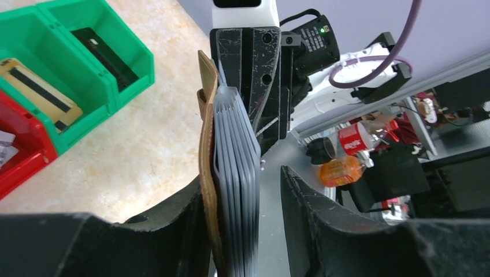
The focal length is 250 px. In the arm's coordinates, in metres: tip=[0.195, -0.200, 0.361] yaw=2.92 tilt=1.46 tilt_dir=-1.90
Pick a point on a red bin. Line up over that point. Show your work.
Red bin: at (21, 124)
Where the gripper would land: (83, 240)
Error right in the picture ~ -0.125 m
Error up in the picture ~ 0.116 m
Picture right, in the arm's axes = (cos(yaw), sin(yaw)) = (cos(2.92), sin(2.92)) = (-0.976, 0.220)
Picture up, in the arm's axes = (-sin(yaw), cos(yaw)) = (-0.220, -0.976)
Move = error right * picture right + error up * picture up = -0.125 * (-0.976, 0.220) + 0.116 * (-0.220, -0.976) = (0.096, -0.141) m
Target = tip + move = (0.195, -0.200) + (0.096, -0.141) = (0.291, -0.341) m
Length of the move = sqrt(0.096**2 + (-0.141)**2) = 0.171 m
Lined up already (within 0.02 m)? 0.171 >= 0.02, so no
